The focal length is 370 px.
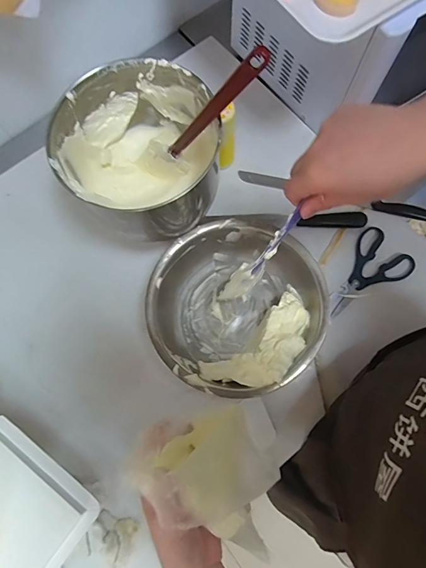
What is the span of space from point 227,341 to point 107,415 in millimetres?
240

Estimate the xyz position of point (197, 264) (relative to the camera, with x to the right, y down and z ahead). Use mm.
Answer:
(-26, -33, 621)

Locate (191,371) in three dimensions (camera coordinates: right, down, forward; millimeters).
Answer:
(-32, 129, 537)

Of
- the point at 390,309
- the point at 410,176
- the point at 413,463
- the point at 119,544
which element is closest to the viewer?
the point at 413,463

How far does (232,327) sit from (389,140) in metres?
0.375

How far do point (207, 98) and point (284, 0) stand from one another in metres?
0.150

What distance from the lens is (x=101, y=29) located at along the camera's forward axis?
699mm

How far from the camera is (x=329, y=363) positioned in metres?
0.597

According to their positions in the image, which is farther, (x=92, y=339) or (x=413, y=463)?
(x=92, y=339)

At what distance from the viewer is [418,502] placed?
257 mm

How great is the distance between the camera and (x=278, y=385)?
50.7cm

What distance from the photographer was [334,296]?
2.045ft

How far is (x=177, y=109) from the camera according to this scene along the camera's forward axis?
57.7cm

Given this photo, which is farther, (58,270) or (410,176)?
(58,270)

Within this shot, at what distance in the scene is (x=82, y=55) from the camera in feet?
2.350

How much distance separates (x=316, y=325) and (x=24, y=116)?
0.672m

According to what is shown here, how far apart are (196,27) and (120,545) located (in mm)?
1110

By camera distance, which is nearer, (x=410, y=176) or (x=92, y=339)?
(x=410, y=176)

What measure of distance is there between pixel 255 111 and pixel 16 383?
0.646 meters

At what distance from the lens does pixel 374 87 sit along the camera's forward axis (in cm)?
58.3

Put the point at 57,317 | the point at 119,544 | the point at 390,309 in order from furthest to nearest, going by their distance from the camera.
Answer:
the point at 57,317 > the point at 390,309 > the point at 119,544

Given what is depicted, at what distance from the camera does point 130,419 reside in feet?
2.049

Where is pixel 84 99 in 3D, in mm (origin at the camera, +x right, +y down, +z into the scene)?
(-182, -261, 519)
